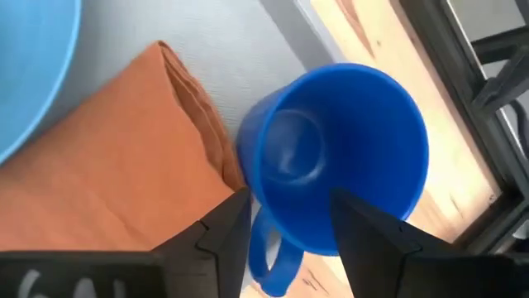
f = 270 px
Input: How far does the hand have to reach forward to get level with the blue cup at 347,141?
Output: The along-axis distance from the fingertips to the blue cup at 347,141 works out to 6.9 centimetres.
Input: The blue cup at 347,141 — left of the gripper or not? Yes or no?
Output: No
